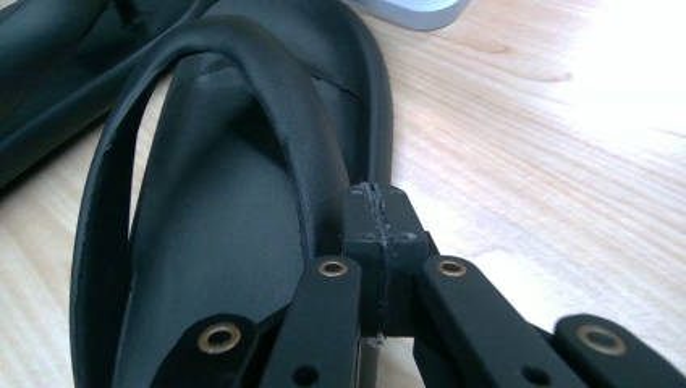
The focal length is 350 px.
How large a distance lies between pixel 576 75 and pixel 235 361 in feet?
0.649

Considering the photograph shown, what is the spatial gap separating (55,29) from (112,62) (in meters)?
0.030

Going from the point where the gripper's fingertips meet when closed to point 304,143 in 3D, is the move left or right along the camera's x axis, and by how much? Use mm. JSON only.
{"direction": "left", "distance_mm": 19}

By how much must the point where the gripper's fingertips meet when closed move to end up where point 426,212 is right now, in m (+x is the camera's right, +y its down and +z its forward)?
(0.028, 0.002, 0.043)

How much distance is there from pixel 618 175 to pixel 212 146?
186 mm

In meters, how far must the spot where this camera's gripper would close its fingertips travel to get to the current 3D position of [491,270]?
0.065

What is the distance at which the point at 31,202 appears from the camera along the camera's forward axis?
186mm

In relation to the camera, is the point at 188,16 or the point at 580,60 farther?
the point at 188,16

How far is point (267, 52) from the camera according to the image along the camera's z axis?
0.357ft

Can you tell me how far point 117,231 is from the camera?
0.160 meters

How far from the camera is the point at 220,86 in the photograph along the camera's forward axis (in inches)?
7.20

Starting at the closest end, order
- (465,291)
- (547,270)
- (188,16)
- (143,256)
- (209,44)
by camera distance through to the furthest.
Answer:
(465,291) < (209,44) < (547,270) < (143,256) < (188,16)

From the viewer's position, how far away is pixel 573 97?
0.552 feet

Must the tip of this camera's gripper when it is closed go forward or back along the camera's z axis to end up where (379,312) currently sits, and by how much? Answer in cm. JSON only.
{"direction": "back", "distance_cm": 3.2}

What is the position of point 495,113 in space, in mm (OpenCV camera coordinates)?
(75, -39, 170)

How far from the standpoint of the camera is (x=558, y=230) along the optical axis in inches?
5.72

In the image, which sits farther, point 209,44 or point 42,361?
point 42,361

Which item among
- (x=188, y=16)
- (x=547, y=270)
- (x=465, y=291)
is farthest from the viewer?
(x=188, y=16)

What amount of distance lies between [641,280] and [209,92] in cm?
20.9

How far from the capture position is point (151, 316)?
0.482 feet

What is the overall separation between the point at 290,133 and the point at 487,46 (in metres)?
0.144

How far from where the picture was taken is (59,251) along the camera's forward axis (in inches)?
6.78

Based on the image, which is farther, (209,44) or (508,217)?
(508,217)

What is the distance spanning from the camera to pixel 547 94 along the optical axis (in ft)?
0.561

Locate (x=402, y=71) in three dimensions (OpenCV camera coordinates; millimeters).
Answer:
(32, -65, 188)

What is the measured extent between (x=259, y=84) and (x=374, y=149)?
0.204 ft

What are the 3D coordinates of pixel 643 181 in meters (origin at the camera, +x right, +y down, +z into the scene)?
(0.128, -0.005, 0.148)
